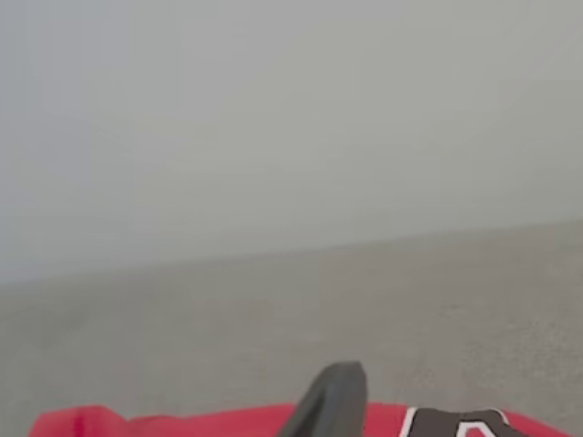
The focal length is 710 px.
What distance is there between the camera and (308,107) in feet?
2.162

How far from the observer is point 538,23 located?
545 mm

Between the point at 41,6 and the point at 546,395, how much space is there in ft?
1.922

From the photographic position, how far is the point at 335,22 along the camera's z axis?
0.610m

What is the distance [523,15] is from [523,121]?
0.090 metres

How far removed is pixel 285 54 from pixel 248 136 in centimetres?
9.0

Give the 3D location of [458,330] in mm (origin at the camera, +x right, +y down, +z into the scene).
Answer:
(79, 55, 340)

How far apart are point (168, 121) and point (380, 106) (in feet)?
0.669

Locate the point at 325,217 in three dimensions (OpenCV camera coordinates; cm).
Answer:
(3.3, -0.1, 71.0)

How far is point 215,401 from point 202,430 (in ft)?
0.321

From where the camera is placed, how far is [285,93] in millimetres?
660

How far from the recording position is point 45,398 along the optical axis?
16.39 inches

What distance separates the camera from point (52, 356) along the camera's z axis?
460 mm

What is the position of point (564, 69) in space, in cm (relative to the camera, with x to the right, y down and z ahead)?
(21.8, -12.3, 55.4)

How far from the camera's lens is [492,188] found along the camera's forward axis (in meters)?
0.629

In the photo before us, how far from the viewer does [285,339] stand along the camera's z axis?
0.386 metres

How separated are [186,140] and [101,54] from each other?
0.101m

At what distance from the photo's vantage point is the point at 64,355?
0.458m
